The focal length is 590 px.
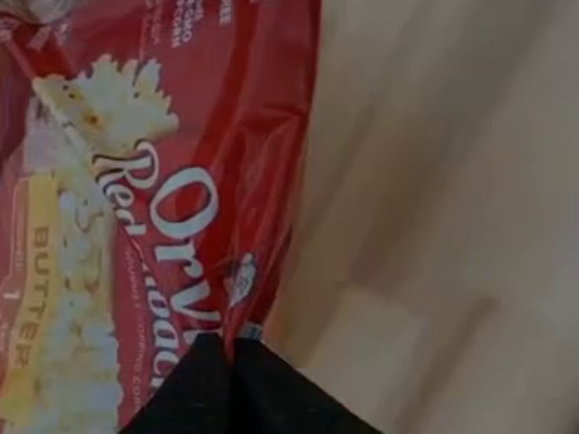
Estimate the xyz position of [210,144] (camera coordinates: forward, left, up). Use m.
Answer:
(0.115, 0.016, 0.014)

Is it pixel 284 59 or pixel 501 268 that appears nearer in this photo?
pixel 284 59

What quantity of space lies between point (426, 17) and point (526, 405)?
183 millimetres

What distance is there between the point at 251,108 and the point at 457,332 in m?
0.21

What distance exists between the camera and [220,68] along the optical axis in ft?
0.39

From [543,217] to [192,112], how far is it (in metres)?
0.21

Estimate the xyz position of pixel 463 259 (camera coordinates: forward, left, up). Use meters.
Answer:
(0.291, -0.078, -0.021)

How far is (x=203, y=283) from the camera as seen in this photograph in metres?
0.11

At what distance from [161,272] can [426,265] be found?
20.2 centimetres

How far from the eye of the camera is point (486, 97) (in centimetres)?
28.5

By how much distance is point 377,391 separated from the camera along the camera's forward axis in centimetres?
30.4

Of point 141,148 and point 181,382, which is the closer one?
point 181,382

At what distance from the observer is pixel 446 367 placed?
0.29 m

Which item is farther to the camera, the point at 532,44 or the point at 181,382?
the point at 532,44

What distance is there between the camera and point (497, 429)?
11.42 inches

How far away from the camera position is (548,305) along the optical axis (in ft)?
0.93

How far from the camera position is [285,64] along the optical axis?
117mm

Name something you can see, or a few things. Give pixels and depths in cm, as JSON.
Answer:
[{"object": "red popcorn bag", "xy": [139, 186], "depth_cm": 11.9}]
